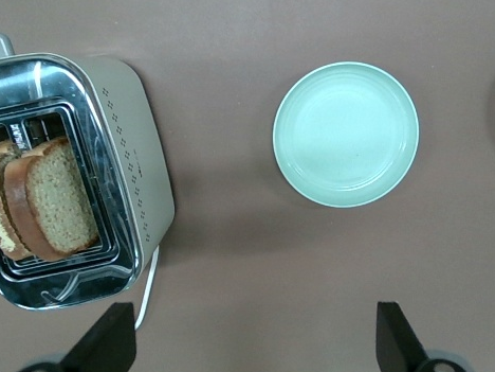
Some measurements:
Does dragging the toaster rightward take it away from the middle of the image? No.
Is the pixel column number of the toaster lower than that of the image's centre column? Yes.
